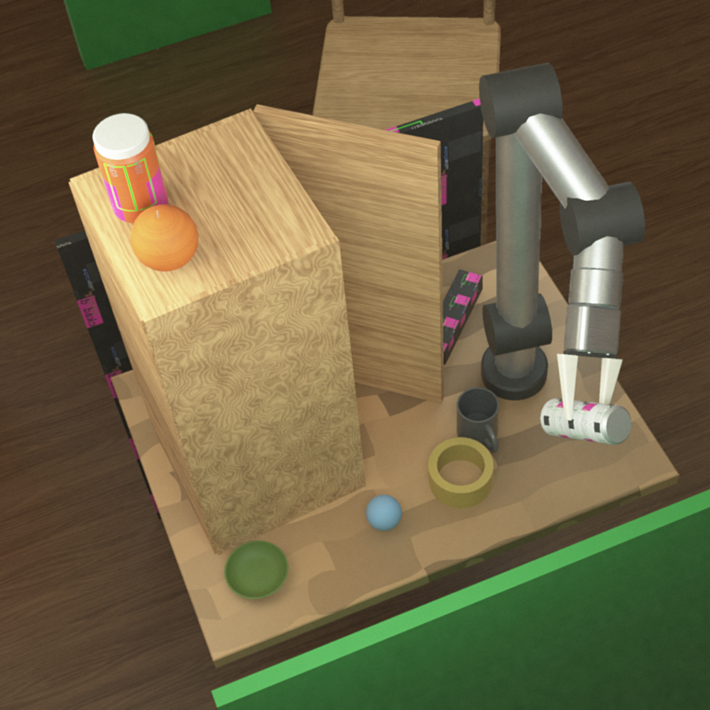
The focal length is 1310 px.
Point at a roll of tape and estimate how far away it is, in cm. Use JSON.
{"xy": [463, 453], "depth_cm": 212.1}
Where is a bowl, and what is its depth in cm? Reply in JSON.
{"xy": [256, 569], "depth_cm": 204.2}
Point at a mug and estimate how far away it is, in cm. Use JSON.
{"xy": [478, 417], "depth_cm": 218.2}
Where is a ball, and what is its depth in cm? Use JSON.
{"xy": [383, 512], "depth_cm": 203.1}
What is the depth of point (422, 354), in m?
2.108
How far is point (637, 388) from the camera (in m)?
3.171
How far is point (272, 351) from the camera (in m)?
1.739
